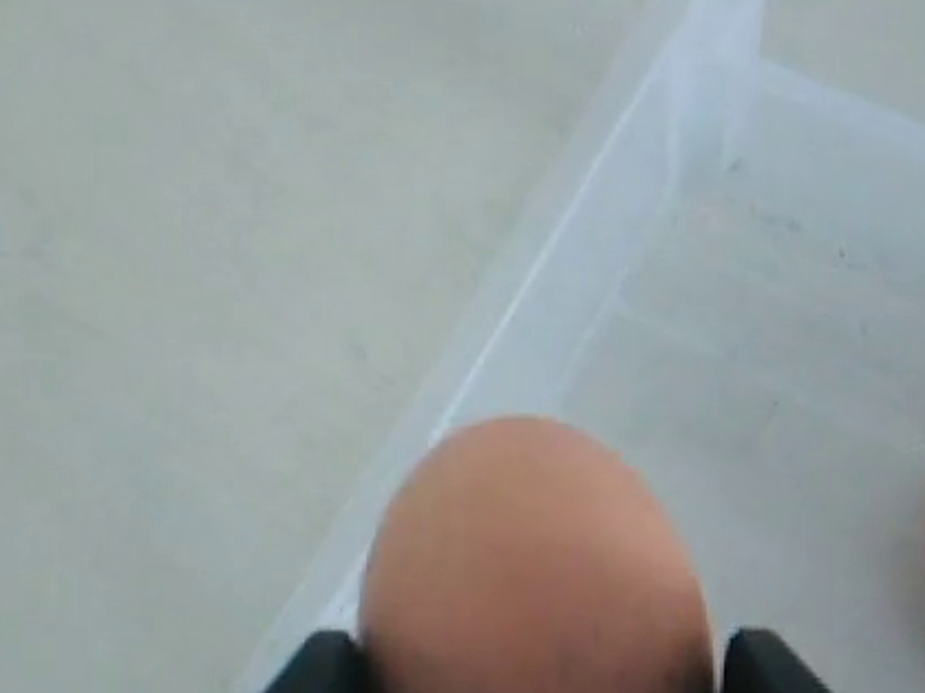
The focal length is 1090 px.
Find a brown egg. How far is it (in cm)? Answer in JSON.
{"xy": [535, 621], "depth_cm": 10.3}
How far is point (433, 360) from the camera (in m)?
0.292
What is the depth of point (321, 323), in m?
0.301
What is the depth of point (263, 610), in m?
0.279
